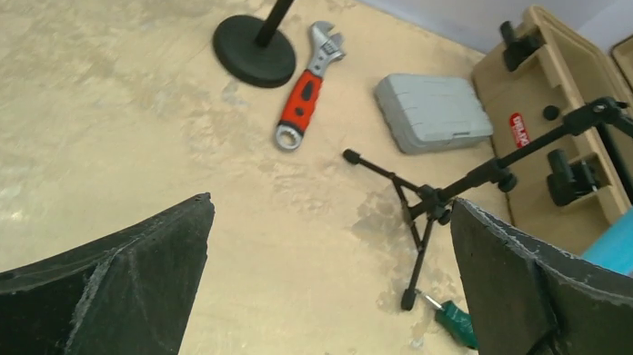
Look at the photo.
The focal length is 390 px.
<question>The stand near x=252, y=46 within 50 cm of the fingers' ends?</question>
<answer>yes</answer>
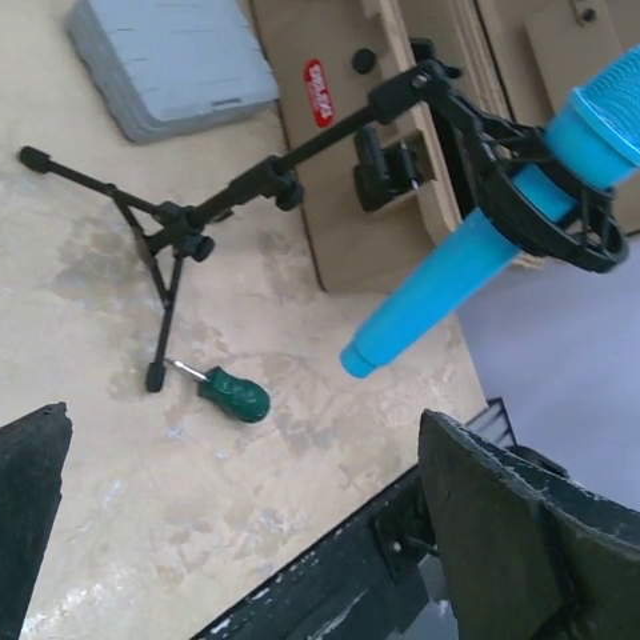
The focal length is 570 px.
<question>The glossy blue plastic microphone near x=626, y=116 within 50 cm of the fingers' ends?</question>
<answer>yes</answer>
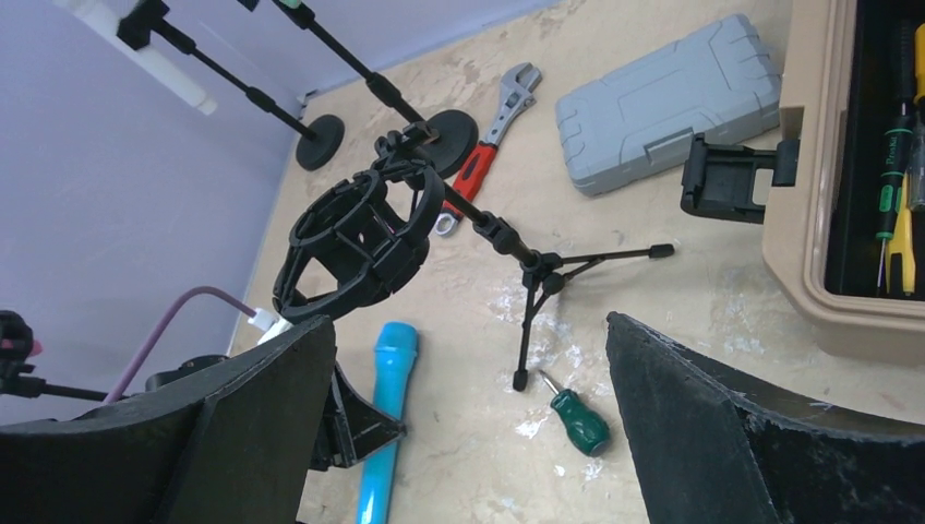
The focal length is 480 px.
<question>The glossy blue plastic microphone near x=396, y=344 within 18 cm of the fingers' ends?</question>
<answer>no</answer>
